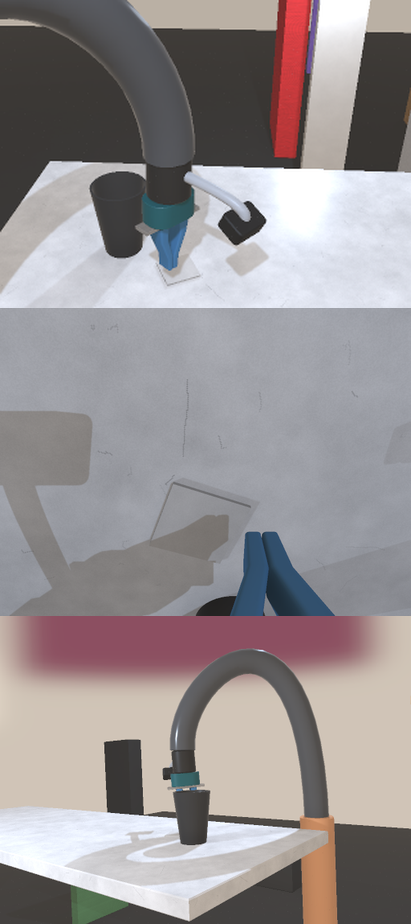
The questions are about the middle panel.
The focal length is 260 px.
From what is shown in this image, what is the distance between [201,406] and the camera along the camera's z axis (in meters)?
0.139

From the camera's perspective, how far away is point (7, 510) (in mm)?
165

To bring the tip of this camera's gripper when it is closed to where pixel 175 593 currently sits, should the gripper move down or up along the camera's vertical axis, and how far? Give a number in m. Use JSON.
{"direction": "down", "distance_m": 0.059}

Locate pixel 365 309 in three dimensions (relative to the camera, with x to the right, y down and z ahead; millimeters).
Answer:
(75, -71, 122)

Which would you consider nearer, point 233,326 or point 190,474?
point 233,326

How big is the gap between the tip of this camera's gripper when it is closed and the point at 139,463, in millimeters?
82

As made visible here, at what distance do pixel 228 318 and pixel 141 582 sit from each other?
0.608ft

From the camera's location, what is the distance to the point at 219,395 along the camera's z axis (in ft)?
0.449

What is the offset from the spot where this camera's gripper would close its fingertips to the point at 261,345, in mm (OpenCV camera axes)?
(-1, -102, -7)

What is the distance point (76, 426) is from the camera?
142 millimetres

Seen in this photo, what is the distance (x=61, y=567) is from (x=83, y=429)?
0.111 meters

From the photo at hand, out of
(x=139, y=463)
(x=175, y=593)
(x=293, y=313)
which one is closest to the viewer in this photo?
(x=293, y=313)

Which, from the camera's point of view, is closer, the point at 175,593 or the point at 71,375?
the point at 71,375

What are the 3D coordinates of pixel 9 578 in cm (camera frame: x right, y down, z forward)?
(-14.4, 8.6, 19.1)

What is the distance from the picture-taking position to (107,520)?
171 mm

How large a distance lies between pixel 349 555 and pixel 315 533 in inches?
1.46

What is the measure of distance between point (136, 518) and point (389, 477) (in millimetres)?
163

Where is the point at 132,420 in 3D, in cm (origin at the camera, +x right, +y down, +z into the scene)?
(-4.0, -2.3, 14.1)

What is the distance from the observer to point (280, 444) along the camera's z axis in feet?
0.494

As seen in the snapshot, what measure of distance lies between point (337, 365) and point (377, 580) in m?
0.174

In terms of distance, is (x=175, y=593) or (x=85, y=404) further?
(x=175, y=593)

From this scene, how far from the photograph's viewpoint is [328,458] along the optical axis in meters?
0.156

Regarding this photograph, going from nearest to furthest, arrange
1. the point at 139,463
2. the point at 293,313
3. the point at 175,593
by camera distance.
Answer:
the point at 293,313, the point at 139,463, the point at 175,593

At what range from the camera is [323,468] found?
15.9 centimetres

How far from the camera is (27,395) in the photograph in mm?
134

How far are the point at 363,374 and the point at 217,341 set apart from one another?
0.077m
